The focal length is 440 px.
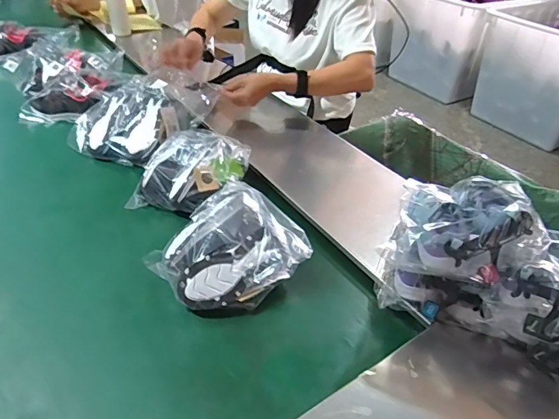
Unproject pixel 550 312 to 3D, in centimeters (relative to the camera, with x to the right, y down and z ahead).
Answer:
(32.0, 12.1, 49.8)

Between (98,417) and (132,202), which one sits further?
(132,202)

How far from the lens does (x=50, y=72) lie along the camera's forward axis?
3.935 ft

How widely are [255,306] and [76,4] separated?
1703 millimetres

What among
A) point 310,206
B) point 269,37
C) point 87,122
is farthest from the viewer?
point 310,206

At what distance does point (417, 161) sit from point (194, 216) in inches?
32.66

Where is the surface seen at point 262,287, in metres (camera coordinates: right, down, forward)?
(-0.024, 0.117, 0.653)

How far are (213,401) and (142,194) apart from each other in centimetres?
43.2

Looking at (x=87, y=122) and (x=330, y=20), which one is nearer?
(x=87, y=122)

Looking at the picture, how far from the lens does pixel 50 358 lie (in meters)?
0.589

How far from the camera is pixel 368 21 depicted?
1.071 m

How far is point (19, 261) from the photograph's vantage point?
72.5 cm

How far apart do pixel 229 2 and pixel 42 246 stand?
892mm

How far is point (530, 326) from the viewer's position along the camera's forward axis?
514 mm

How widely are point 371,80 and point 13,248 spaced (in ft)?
2.766

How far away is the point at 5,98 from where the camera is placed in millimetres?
1220

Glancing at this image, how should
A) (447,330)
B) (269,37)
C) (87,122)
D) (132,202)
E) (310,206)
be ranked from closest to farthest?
(447,330) < (132,202) < (87,122) < (269,37) < (310,206)

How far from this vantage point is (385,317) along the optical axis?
0.658 metres

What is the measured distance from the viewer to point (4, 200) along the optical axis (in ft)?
2.843

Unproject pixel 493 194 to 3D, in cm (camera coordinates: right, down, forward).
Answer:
(28.7, -2.0, 57.0)

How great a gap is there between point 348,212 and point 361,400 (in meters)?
0.814

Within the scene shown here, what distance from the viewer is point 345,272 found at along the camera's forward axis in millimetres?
727

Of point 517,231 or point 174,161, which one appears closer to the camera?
point 517,231
